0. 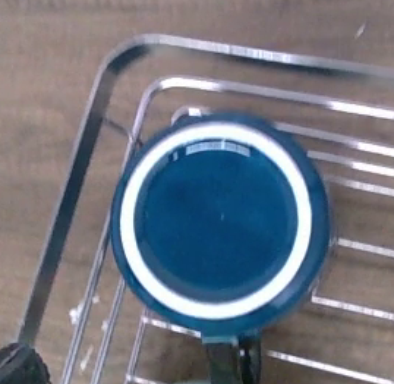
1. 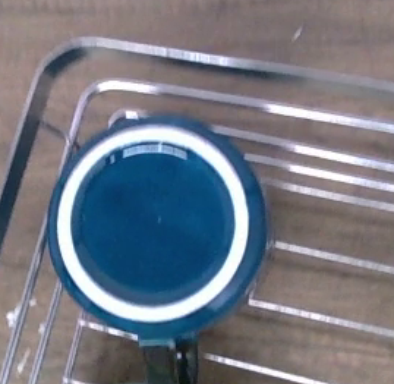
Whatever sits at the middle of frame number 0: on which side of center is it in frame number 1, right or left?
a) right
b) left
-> b)
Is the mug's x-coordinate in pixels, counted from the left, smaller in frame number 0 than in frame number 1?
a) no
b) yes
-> a)
